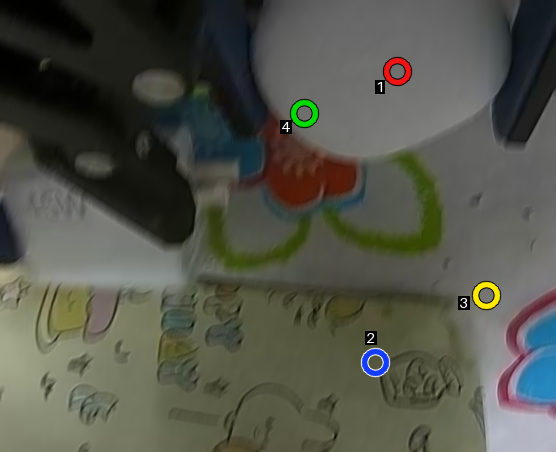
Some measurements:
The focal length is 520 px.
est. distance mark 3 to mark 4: 10.1 centimetres
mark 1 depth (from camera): 9.4 centimetres
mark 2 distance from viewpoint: 14.4 centimetres
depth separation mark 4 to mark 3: 6.2 centimetres
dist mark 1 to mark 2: 8.5 centimetres
